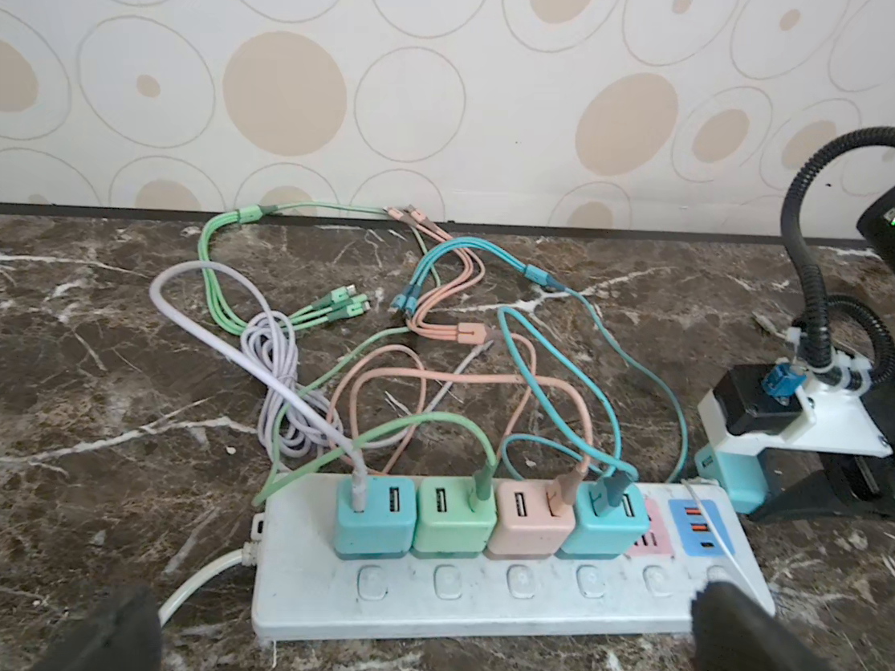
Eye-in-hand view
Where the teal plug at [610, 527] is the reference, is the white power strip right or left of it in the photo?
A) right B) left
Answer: B
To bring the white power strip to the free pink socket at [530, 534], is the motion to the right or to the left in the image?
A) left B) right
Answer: B
